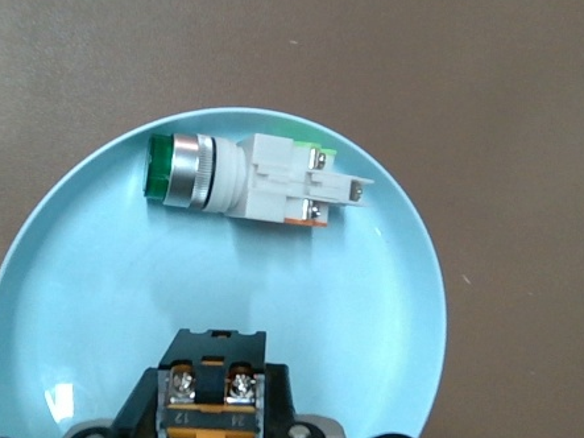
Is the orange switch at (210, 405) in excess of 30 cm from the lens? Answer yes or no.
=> No.
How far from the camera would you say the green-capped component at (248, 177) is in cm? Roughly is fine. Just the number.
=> 18
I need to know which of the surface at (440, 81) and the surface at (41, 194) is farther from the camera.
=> surface at (440, 81)
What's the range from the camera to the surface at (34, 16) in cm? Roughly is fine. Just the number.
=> 18
